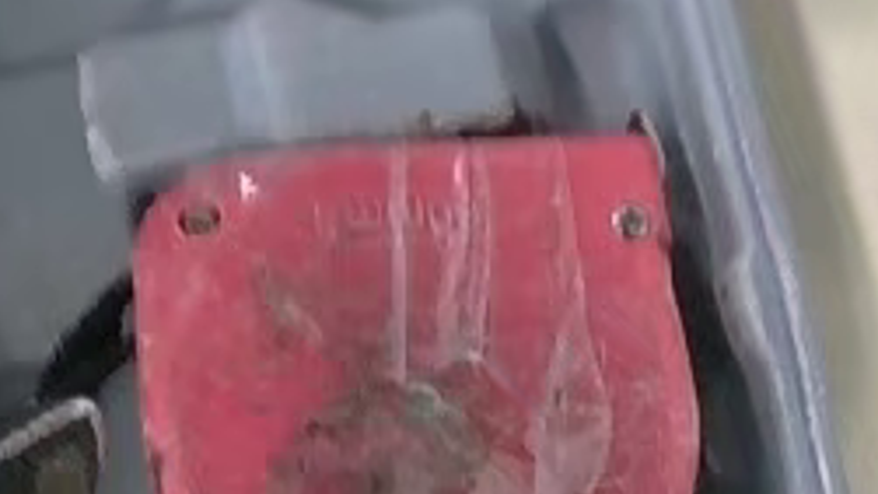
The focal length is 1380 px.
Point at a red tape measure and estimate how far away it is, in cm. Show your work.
Location: (418, 446)
Endpoints: (144, 432), (696, 395)
Size in pixels = √((696 − 144)² + (432 − 395)²) = 553 px
True size ≈ 6.1 cm
Distance from the camera = focal length × true size / size in pixels = 1380 × 6.1 / 553 = 15.2 cm
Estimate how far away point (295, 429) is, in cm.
14.6
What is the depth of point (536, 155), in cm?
15.8
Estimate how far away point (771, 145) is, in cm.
16.7
